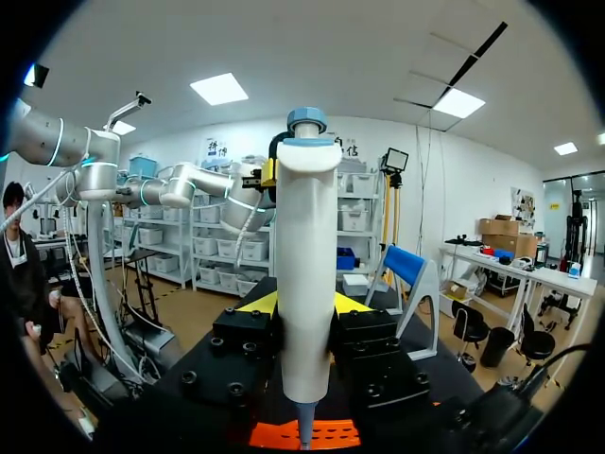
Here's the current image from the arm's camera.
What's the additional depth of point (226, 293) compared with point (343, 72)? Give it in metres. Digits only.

0.77

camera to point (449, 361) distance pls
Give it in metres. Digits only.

0.31

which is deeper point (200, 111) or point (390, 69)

point (200, 111)

